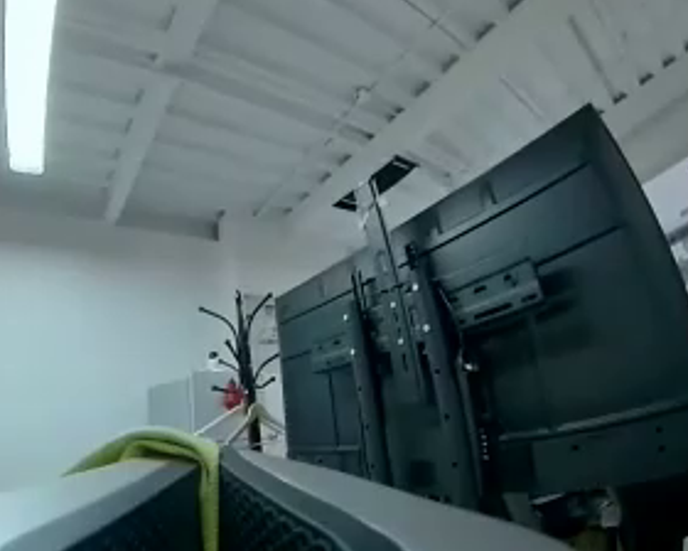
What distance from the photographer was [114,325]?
6.763 feet

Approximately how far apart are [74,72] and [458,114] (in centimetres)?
238.6

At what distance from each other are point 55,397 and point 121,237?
48.68 inches

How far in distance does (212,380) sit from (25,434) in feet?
3.786

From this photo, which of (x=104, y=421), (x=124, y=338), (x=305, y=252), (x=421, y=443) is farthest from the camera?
(x=305, y=252)

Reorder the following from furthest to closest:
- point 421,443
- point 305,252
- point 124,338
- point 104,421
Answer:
1. point 305,252
2. point 124,338
3. point 104,421
4. point 421,443

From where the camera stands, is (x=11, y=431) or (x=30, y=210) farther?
(x=30, y=210)

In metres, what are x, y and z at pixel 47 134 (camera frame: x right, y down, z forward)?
(-1.666, -0.868, 1.623)

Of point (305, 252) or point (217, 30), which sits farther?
point (305, 252)

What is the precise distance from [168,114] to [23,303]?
1490 millimetres

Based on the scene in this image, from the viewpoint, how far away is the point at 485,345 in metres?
0.833

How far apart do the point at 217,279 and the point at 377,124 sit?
5.311ft

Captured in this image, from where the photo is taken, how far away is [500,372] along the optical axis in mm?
802

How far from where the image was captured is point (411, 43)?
189.8 centimetres

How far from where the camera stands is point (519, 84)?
2.385 meters

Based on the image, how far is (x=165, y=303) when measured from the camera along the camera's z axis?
2382mm

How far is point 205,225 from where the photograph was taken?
2903 mm

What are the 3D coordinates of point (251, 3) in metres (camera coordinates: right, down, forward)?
(-0.336, -1.238, 1.441)

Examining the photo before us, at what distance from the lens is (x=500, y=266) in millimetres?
780

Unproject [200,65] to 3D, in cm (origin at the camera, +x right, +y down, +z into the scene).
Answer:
(-66.6, -108.5, 164.0)

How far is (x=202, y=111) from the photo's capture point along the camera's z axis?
6.324 feet

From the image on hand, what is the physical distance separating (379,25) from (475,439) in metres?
1.858

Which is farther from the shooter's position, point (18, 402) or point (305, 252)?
point (305, 252)
